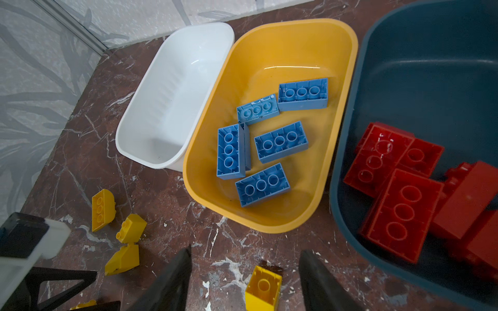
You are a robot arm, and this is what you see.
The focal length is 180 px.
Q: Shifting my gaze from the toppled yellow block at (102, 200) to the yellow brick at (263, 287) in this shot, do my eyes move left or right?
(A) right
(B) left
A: A
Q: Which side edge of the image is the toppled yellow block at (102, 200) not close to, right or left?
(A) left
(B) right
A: B
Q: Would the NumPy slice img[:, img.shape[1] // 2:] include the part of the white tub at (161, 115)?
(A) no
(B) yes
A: A
